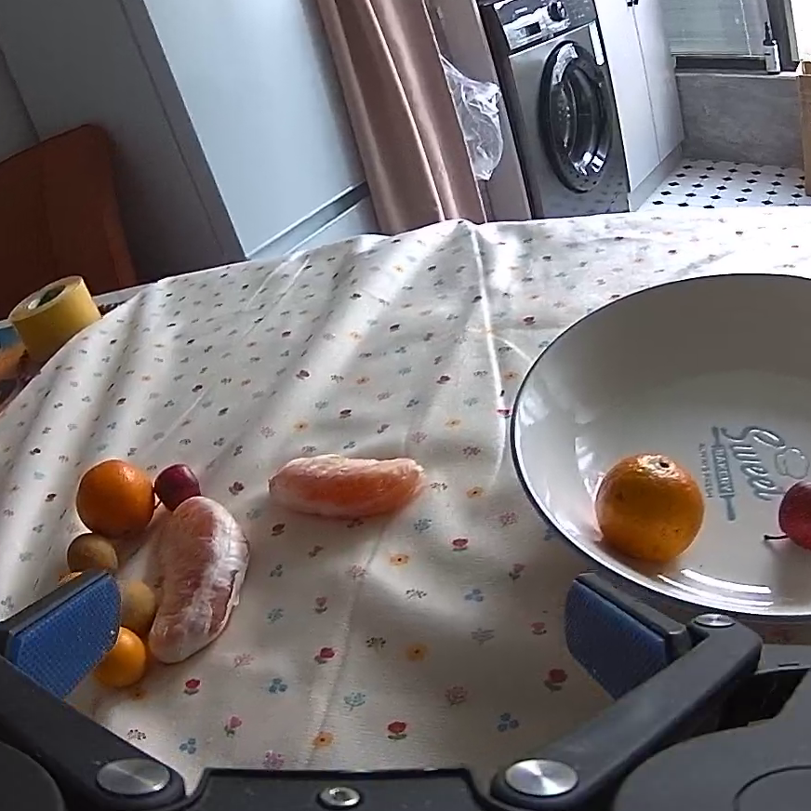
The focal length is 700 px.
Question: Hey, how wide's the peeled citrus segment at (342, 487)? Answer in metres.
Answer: 0.028 metres

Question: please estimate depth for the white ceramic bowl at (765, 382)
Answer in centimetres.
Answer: 28.5 centimetres

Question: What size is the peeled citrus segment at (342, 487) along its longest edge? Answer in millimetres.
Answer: 71 millimetres

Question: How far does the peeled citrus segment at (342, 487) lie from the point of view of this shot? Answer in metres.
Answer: 0.308 metres

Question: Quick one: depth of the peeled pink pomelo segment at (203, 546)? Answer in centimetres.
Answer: 30.1 centimetres

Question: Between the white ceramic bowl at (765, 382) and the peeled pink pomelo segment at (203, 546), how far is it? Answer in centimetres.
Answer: 27.3 centimetres

